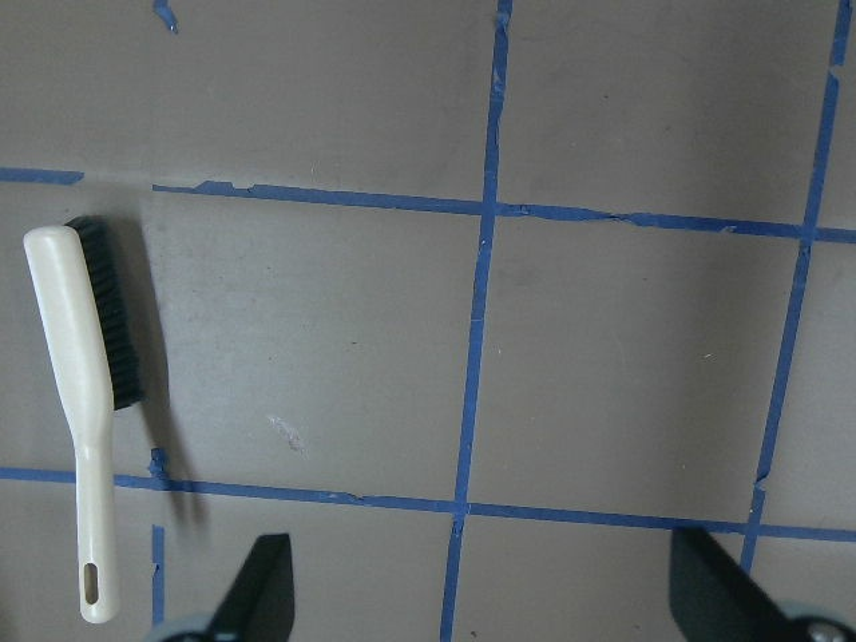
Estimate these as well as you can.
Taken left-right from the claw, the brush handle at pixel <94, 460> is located 9.8 inches to the left.
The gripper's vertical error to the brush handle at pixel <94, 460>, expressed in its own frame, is 2.8 inches down.
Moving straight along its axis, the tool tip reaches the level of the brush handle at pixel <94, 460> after 10.6 inches.
